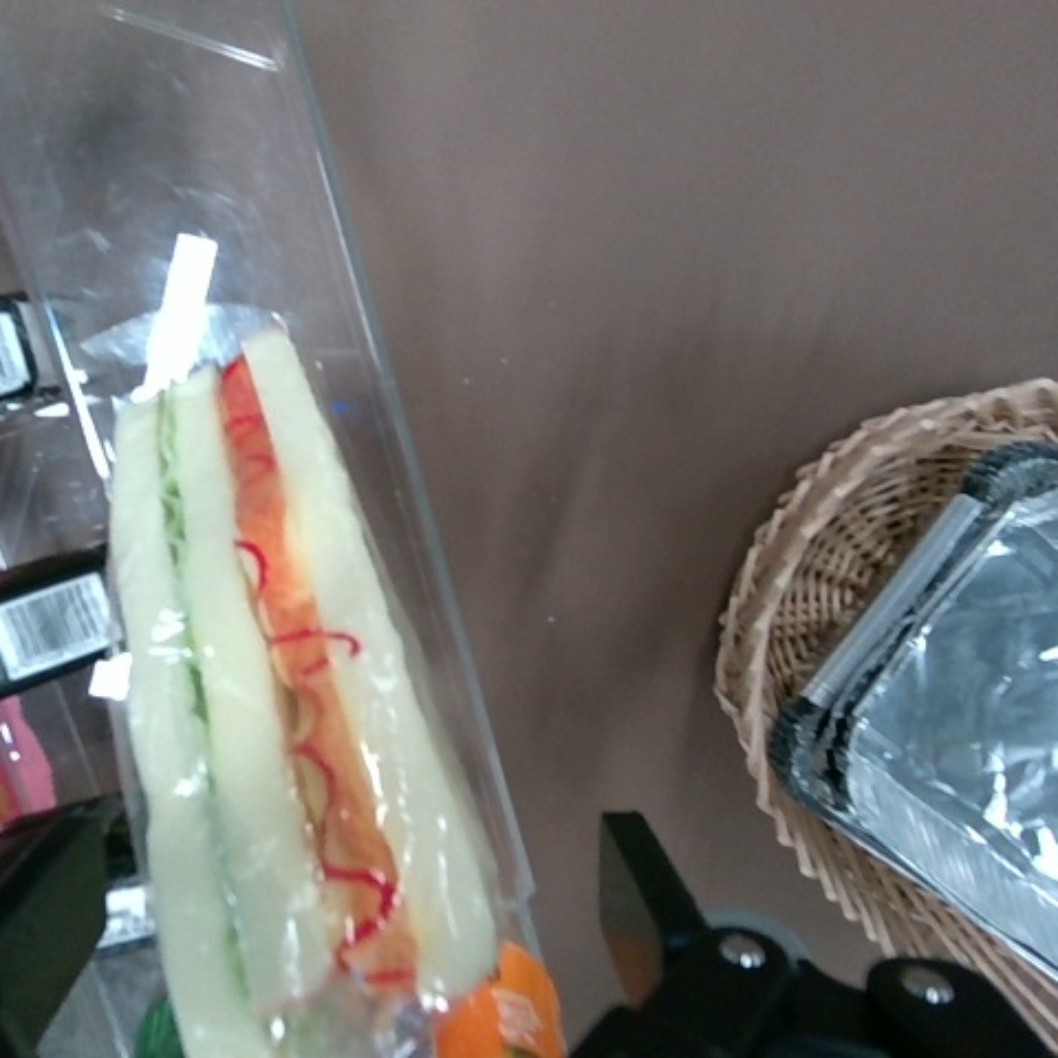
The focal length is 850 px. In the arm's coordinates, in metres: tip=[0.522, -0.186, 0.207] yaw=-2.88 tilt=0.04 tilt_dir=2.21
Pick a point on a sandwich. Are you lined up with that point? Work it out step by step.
Sandwich: at (276, 730)
Going straight down, the gripper lands at: (359, 822)
Offset right in the image ~ -0.013 m
Offset up in the image ~ 0.020 m
Image right, in the arm's axes = (cos(yaw), sin(yaw)) = (cos(-2.88), sin(-2.88)) = (-0.966, -0.259)
Image up, in the arm's axes = (-sin(yaw), cos(yaw)) = (0.259, -0.966)
Move = offset right * image right + offset up * image up = -0.013 * (-0.966, -0.259) + 0.020 * (0.259, -0.966) = (0.018, -0.016) m
Target = tip + move = (0.522, -0.186) + (0.018, -0.016) = (0.540, -0.202) m
Distance to move = sqrt(0.018**2 + (-0.016)**2) = 0.024 m
Lined up (within 0.02 m)? 0.024 >= 0.02, so no
